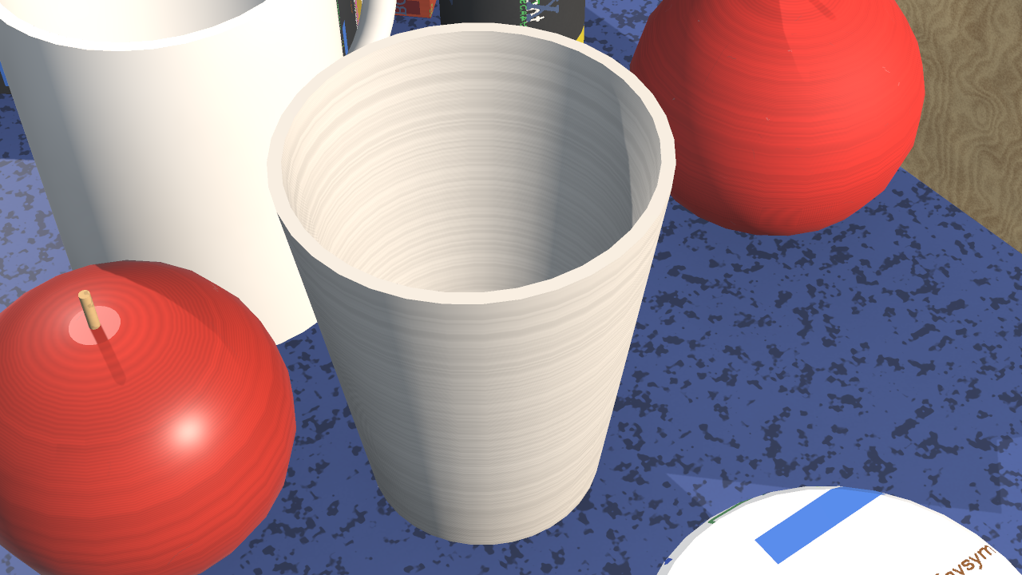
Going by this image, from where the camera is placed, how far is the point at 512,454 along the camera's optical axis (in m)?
0.34

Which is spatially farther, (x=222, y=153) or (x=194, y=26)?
(x=194, y=26)

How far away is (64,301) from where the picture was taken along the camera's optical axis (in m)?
0.34

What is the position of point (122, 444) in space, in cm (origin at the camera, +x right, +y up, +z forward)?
(-8.2, -3.3, 31.8)

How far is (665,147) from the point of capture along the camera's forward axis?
315mm

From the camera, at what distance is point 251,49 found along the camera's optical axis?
346 mm

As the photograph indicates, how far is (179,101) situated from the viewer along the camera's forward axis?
34.6 centimetres

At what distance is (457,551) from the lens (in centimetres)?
37.3

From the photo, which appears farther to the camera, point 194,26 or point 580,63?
point 194,26

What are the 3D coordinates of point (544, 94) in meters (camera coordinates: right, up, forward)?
(0.008, 0.045, 0.348)

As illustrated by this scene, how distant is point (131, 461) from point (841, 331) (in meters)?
0.20

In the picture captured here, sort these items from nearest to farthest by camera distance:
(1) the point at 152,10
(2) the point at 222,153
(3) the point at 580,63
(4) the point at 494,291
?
(4) the point at 494,291 < (3) the point at 580,63 < (2) the point at 222,153 < (1) the point at 152,10

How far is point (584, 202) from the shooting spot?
0.36 meters

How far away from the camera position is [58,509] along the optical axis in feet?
1.05

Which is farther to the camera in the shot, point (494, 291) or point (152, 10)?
point (152, 10)

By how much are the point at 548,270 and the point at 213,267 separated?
0.283 feet

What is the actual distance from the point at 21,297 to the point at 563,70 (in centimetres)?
13.5

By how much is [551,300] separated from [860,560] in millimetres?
76

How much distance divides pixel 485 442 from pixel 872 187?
0.469 ft

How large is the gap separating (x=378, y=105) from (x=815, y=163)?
120 mm

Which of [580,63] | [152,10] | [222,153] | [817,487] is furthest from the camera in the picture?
[152,10]

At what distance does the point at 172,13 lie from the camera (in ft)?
1.40

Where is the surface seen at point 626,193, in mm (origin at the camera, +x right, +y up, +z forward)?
(26, 21, 342)
